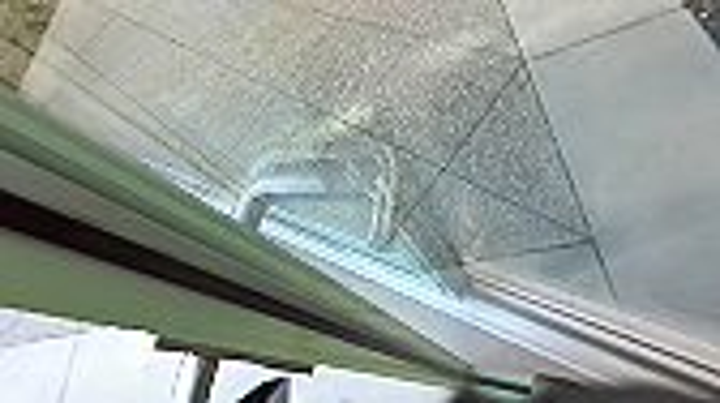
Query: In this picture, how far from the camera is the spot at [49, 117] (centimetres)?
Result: ~12.5 centimetres.
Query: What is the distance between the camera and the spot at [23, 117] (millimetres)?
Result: ~113 millimetres.
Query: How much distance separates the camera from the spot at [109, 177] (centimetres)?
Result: ~13.3 centimetres.
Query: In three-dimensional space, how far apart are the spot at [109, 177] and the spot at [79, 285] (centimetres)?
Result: ~3.7 centimetres.
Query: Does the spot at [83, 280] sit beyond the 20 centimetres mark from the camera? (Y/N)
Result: N.
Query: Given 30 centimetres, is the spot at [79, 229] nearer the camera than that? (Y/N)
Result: Y.
